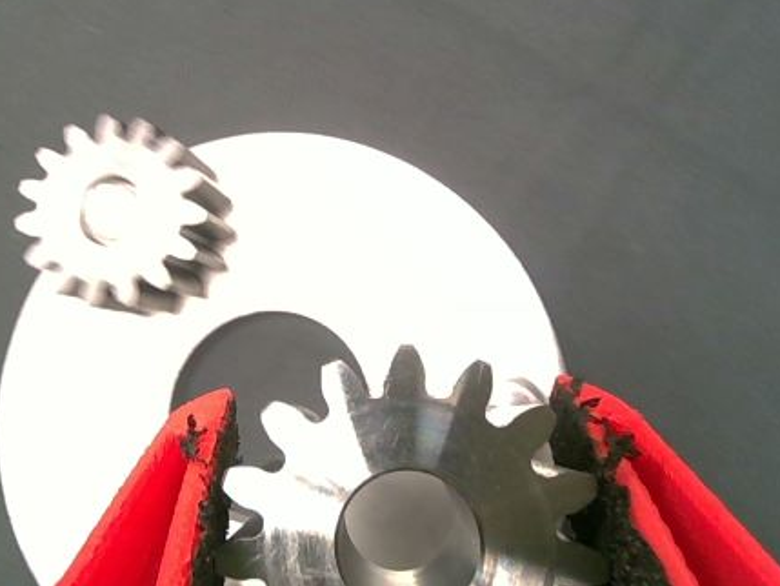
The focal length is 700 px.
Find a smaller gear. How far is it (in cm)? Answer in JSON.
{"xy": [130, 228], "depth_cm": 15.6}
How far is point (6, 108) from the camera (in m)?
0.201
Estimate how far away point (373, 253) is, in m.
0.174
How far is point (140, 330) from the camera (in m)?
0.177
